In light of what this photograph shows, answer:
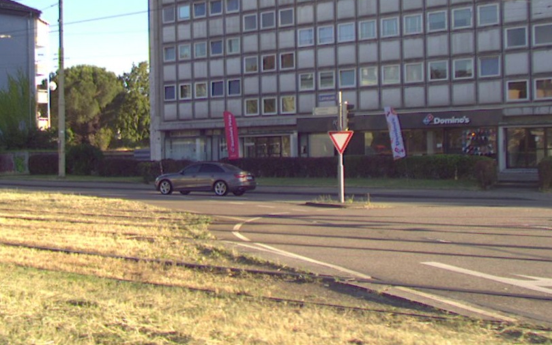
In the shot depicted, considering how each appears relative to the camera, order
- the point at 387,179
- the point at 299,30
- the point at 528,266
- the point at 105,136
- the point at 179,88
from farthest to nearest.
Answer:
the point at 105,136 → the point at 179,88 → the point at 299,30 → the point at 387,179 → the point at 528,266

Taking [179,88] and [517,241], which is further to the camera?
[179,88]

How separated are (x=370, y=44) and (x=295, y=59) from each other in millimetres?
5274

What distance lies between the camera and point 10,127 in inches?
2496

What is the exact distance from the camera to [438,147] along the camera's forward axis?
42290 millimetres

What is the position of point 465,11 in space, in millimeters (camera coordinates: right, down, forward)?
(10999, -9180, 40982)

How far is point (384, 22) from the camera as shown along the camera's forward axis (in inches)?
1700

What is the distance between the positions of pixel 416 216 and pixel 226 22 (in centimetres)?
3286

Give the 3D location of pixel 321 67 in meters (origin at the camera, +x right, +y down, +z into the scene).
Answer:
(2.90, -6.76, 45.35)

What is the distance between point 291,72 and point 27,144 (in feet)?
101

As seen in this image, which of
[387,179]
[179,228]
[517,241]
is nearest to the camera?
[517,241]

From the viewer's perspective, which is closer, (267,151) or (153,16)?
(267,151)

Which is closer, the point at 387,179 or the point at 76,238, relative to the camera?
the point at 76,238

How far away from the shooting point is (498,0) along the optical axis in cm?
3992

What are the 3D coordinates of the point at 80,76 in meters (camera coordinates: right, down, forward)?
(-20.49, -9.77, 69.23)

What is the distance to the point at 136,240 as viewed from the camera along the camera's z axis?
1329cm

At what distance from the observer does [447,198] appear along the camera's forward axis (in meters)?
28.2

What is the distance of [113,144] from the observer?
68.4 meters

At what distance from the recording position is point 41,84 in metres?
69.7

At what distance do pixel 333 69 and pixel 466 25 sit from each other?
27.7 feet

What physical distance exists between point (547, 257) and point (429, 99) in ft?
104

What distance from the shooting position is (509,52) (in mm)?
39768

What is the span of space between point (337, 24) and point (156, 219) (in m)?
29.2
